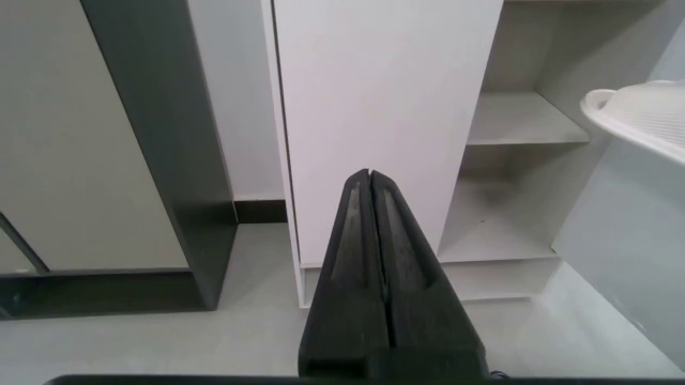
1. Which is closer to the camera if you compare point (x=287, y=159) and point (x=505, y=76)?
Point (x=287, y=159)
2. Which is closer to the camera if you compare point (x=431, y=18) and point (x=183, y=370)?
Point (x=431, y=18)
3. Which is closer to the camera if you compare point (x=545, y=304) and point (x=634, y=191)?
Point (x=634, y=191)
